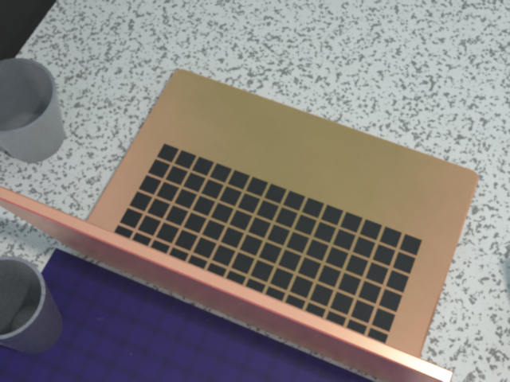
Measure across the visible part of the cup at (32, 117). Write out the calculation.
Physical size ≈ 9.9 cm
Edges: (32, 60), (32, 161)
Size in the image = 161 - 60 = 101 px
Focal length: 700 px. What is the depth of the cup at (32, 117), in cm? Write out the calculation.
Depth = focal length * physical size / size in the image = 700 * 9.9 / 101 = 68.6 cm
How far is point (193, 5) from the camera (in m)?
0.780
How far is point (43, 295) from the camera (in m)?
0.540
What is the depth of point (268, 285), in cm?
61.9
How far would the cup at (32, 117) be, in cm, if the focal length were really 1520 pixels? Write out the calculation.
Depth = focal length * physical size / size in the image = 1520 * 9.9 / 101 = 149.0 cm
